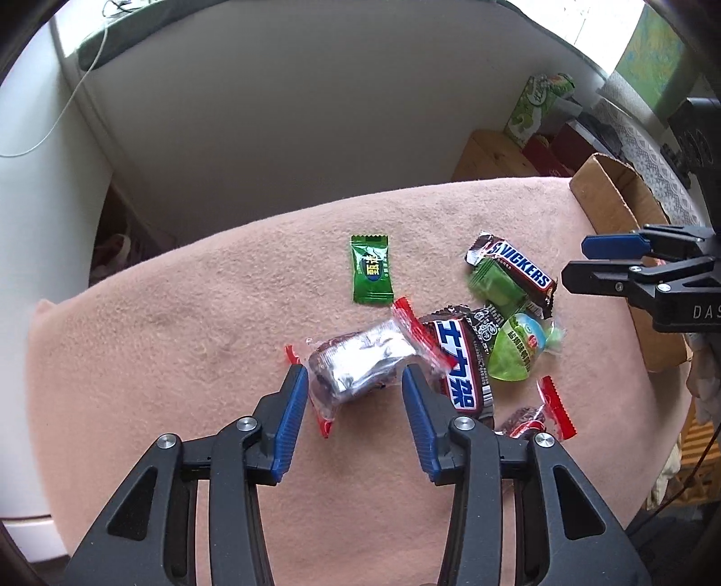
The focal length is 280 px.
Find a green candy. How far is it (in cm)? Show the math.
Location: (369, 251)
Edges: (353, 270), (388, 268)
Span in pixels = sqrt((388 - 353)^2 + (270 - 268)^2) = 35 px
Real span: about 2.2 cm
Distance from the camera = focal length * real span / span in pixels = 280 * 2.2 / 35 = 17.6 cm
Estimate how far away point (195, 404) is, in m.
0.137
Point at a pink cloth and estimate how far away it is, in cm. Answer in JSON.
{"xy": [176, 342], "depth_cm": 15.0}
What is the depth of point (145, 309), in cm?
15.4
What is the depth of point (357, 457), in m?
0.136
